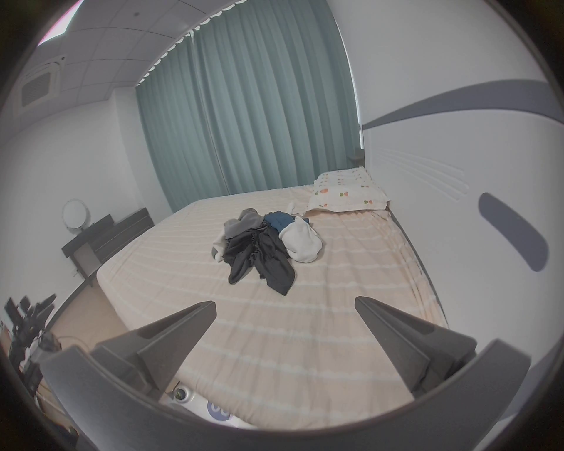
Compute the depth of the spot at (247, 121) in camera coordinates. [feet] Number only.
Answer: 4.9
Is the spot at (195, 125) set back farther from the camera than the spot at (372, 148)? Return a boolean.
Answer: True
what depth is the spot at (211, 166) at
[feet] Number only.
Answer: 6.4
Which is further into the scene, the spot at (257, 184) or the spot at (294, 115)?
Answer: spot at (257, 184)
From where this photo was taken, how far away is the spot at (206, 117)? [feet] Number only.
Answer: 5.2
How far is the spot at (372, 148) to the spot at (195, 125)? [feet] Number only.
Answer: 7.0
